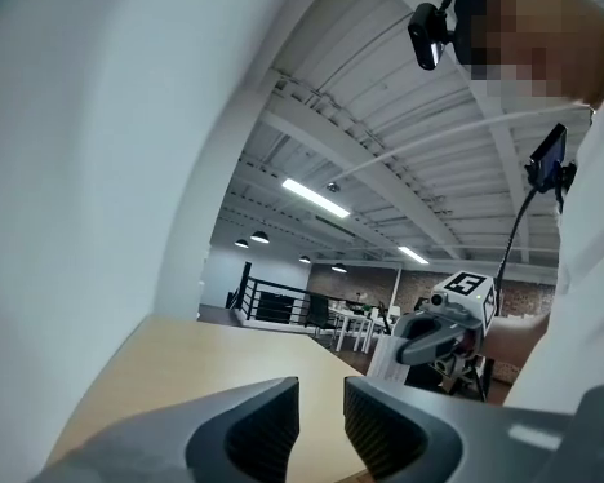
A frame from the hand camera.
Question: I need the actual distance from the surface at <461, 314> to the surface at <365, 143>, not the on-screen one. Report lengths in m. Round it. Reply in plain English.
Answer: Roughly 2.8 m in a straight line.

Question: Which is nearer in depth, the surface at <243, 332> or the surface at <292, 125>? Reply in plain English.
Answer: Pretty sure it's the surface at <243, 332>.

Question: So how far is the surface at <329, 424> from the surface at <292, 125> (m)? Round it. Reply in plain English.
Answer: Looks like 2.5 m.

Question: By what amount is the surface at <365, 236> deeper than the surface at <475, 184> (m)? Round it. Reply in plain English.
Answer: Approximately 2.1 m.

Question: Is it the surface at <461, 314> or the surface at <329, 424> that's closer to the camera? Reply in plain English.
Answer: The surface at <461, 314> is in front.

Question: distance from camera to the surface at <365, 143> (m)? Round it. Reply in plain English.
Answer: About 2.5 m from the camera.

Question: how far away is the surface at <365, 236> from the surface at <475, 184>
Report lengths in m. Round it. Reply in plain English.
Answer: It's about 2.5 m.

